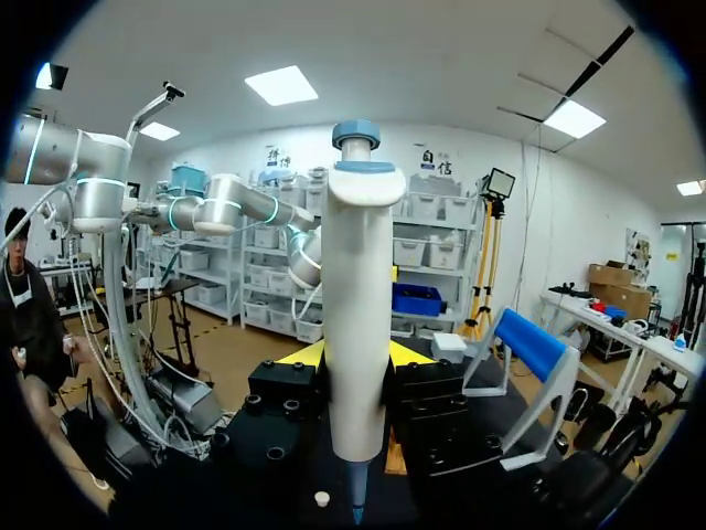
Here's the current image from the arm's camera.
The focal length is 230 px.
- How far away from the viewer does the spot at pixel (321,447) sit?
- The depth is 1 ft.
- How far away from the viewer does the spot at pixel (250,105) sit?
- The depth is 7 ft.
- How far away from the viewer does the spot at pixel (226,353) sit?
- The depth is 6 ft.
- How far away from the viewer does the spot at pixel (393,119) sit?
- The depth is 8 ft.
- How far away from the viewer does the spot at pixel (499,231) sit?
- The depth is 6 ft.
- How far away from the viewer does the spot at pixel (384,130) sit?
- The depth is 8 ft.
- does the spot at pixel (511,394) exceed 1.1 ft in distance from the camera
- yes
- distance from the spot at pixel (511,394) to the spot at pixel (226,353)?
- Roughly 7 ft.
